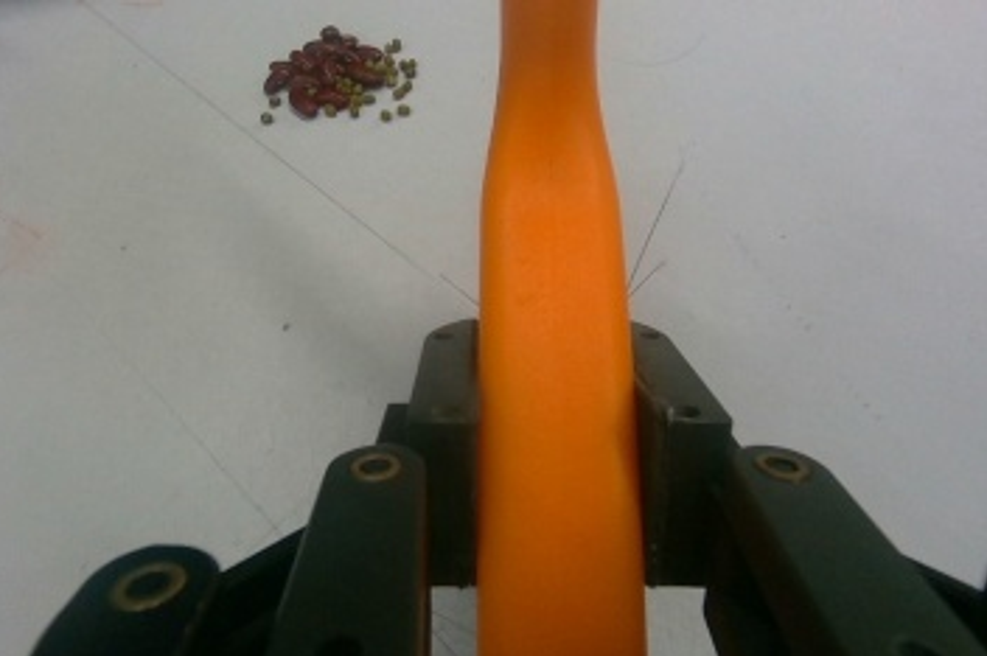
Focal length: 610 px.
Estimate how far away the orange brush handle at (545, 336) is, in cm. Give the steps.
Real size ≈ 2.1 cm
Edge pixels: (480, 336), (629, 336)
Size in pixels = 629 − 480 = 149 px
Distance from the camera = focal length × real size / size in pixels = 610 × 2.1 / 149 = 8.6 cm
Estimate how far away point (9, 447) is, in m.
0.192
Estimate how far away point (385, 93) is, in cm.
26.1
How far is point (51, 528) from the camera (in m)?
0.180
